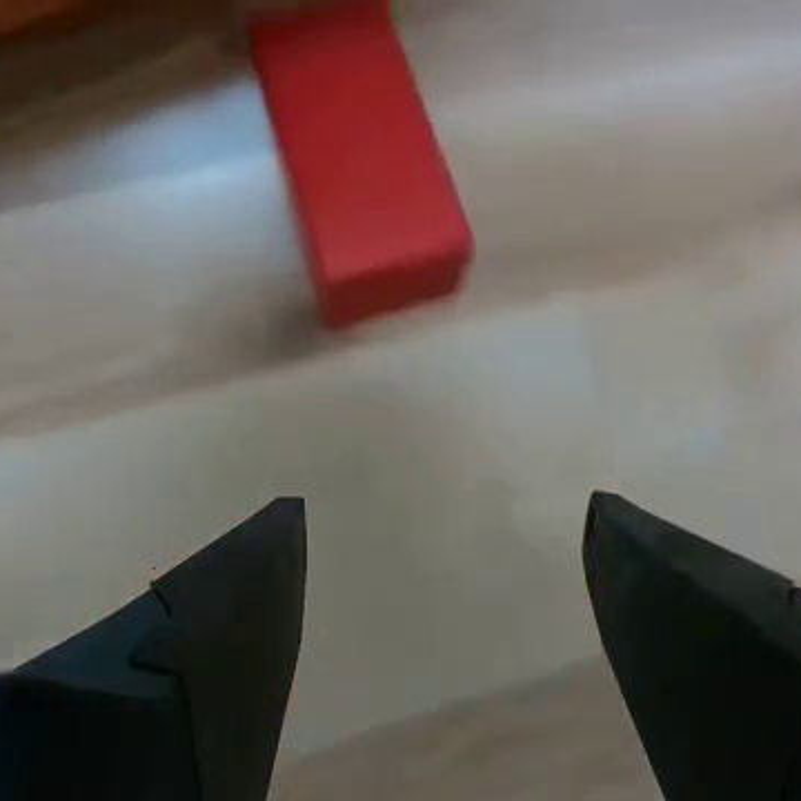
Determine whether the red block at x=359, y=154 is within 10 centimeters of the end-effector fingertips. Yes.
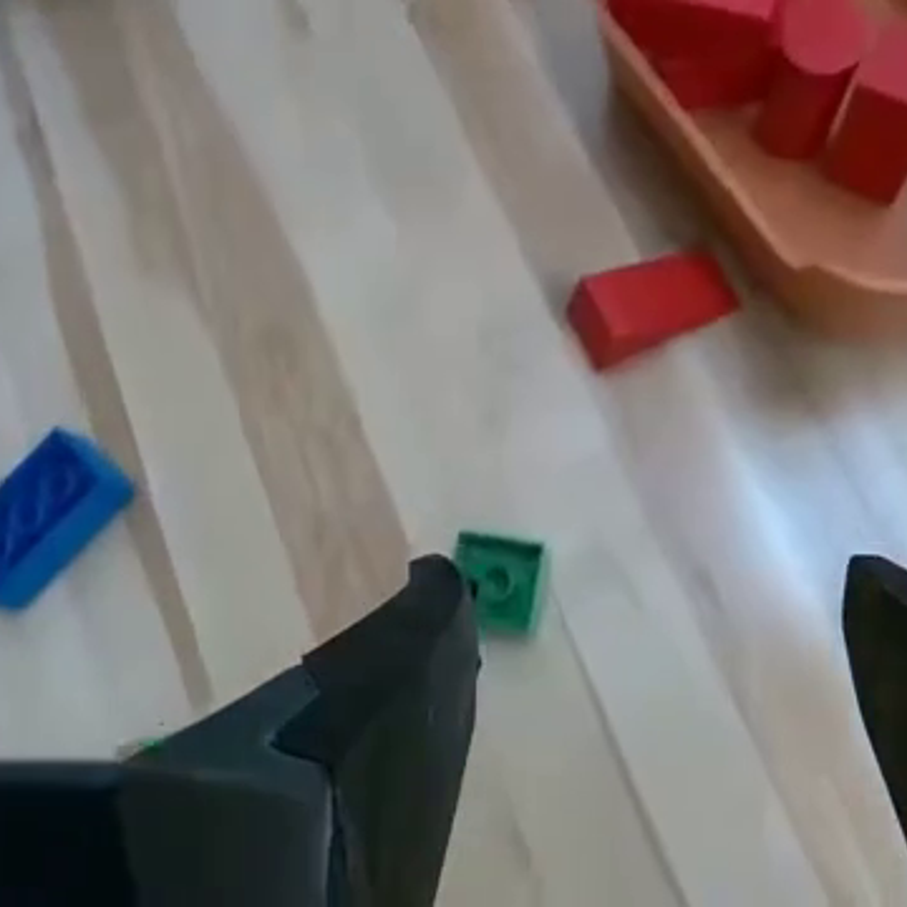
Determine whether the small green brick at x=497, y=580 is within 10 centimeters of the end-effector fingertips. No.
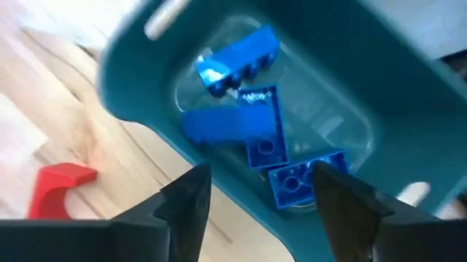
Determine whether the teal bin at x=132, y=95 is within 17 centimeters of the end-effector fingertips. Yes.
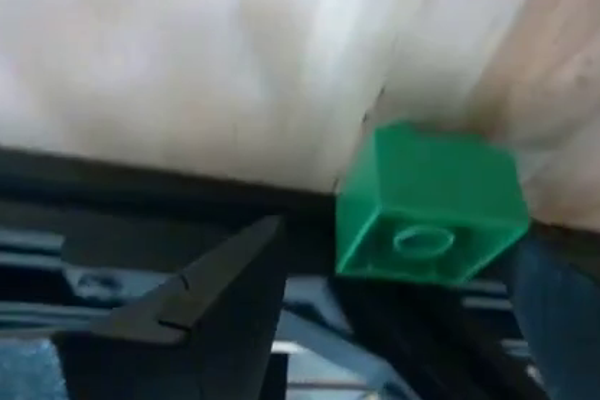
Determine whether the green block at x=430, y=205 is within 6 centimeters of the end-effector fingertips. Yes.
